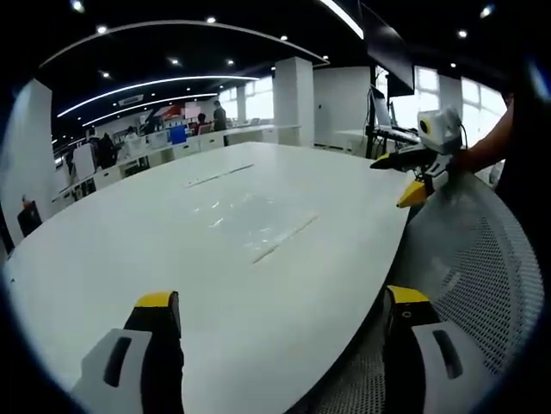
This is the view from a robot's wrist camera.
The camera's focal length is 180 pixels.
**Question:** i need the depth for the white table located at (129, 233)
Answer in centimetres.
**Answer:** 32.2 centimetres

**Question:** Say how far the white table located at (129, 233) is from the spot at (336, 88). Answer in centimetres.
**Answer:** 541.0 centimetres

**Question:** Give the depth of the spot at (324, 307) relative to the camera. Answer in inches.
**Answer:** 7.3 inches

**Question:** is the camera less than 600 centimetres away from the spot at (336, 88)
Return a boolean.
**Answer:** true

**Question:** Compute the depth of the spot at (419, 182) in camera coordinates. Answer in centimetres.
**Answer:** 20.4 centimetres

